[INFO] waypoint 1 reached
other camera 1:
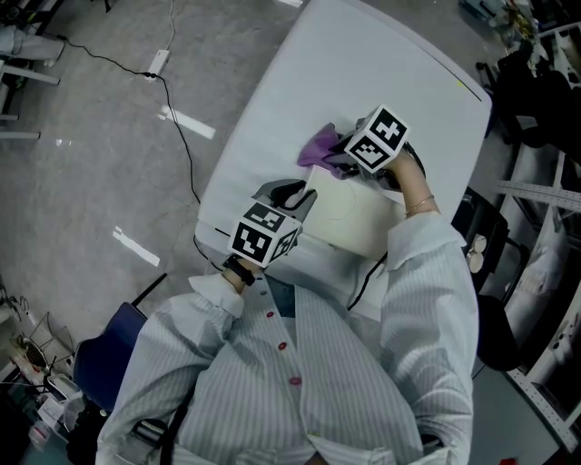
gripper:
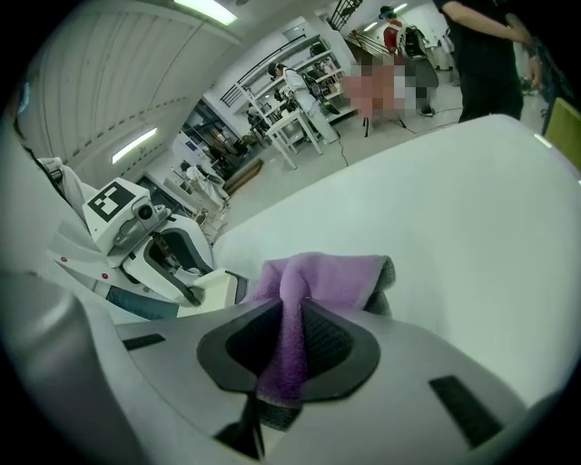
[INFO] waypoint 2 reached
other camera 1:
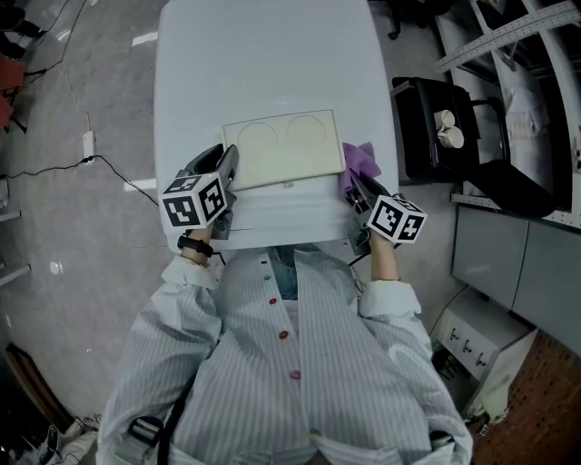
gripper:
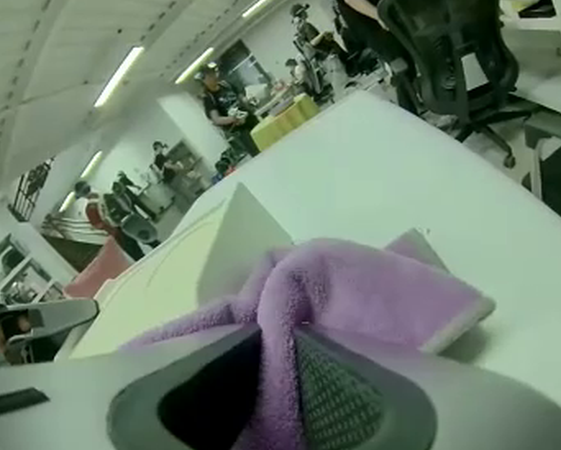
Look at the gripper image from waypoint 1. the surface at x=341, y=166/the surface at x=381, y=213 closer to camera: The surface at x=381, y=213
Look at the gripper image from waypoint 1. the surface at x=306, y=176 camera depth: 2006 mm
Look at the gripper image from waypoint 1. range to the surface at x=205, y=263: 130 mm
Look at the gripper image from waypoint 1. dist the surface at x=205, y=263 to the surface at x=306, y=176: 2094 mm
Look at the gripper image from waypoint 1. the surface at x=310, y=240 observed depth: 189 mm
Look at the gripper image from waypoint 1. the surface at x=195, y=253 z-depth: 133 mm
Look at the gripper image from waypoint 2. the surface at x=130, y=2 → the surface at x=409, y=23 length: 3391 mm
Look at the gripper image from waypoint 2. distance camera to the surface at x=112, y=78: 2764 mm
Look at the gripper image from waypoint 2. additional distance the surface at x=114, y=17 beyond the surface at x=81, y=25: 314 mm
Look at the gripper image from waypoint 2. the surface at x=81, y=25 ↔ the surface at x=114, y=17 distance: 503 mm
